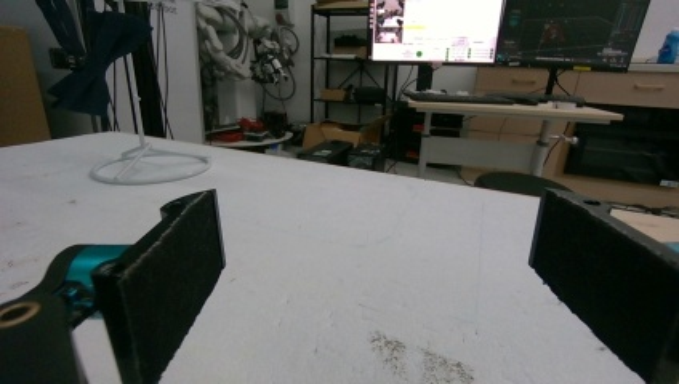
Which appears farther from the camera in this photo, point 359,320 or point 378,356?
point 359,320

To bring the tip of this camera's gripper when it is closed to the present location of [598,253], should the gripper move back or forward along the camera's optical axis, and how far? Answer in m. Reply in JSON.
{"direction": "back", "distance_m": 0.038}

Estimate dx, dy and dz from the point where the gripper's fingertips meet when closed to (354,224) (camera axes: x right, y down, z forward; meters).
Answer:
(0.005, 0.023, 0.195)

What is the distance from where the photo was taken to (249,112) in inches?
119.64

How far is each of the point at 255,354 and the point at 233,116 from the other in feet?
9.559

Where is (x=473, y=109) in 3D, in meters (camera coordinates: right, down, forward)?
(0.520, -0.318, 1.345)

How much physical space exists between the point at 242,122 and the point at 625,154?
2.652 meters

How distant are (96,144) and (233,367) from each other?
1.764ft

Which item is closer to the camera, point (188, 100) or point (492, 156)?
point (492, 156)

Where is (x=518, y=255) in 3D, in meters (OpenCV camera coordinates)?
(0.138, 0.049, 0.266)

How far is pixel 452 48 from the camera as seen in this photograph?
1633 mm

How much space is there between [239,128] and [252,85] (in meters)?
0.553

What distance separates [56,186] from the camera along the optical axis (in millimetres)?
372

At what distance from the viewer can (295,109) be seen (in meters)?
3.505

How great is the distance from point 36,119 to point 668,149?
327.1 centimetres

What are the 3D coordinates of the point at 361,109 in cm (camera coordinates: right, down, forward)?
(20.9, -77.5, 329.0)

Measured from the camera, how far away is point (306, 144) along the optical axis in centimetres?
296.1

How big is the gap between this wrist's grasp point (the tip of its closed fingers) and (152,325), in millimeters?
68

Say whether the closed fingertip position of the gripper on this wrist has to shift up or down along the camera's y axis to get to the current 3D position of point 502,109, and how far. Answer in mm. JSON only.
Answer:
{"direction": "up", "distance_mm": 319}

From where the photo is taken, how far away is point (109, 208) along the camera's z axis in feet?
1.052

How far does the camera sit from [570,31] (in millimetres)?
1508

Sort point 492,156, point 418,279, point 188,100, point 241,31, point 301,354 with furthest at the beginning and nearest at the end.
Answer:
point 241,31, point 188,100, point 492,156, point 418,279, point 301,354

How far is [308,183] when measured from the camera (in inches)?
16.06

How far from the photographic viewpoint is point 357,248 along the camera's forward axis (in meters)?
0.269

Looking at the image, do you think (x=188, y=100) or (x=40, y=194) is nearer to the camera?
(x=40, y=194)

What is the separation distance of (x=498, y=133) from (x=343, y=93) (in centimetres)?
136.9

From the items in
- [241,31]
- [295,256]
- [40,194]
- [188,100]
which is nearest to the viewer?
[295,256]
